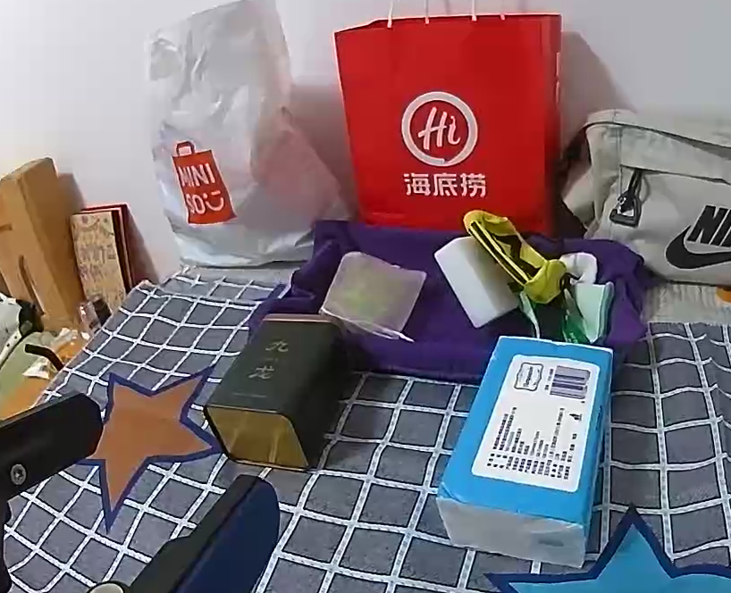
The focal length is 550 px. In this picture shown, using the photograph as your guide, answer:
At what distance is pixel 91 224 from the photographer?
0.998 m

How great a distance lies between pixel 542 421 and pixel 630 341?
13.1 cm

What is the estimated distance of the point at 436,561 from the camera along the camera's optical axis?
0.321 m

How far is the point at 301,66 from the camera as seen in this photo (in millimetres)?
719

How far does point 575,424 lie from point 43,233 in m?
1.049

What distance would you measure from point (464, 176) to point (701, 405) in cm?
34.8

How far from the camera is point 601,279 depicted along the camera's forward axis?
0.502 m

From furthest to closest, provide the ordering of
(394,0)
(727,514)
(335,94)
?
(335,94)
(394,0)
(727,514)

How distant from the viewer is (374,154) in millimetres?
623

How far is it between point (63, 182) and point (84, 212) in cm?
9.9

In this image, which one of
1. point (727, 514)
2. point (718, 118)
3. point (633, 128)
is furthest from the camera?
point (718, 118)

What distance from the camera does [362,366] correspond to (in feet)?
1.606

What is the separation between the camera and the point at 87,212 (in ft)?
3.283

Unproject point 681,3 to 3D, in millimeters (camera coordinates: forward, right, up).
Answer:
(493, 337, 351)

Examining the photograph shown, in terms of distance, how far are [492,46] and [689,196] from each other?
25.3cm

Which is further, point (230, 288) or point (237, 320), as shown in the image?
point (230, 288)

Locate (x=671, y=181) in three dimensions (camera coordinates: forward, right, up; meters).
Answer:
(0.488, 0.304, 0.122)

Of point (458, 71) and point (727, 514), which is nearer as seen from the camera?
point (727, 514)

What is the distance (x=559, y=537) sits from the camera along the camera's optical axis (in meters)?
0.281

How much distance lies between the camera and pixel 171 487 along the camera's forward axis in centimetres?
41.5

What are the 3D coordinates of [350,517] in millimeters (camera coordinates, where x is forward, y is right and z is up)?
(366, -16, -153)

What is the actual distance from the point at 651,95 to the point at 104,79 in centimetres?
87.9
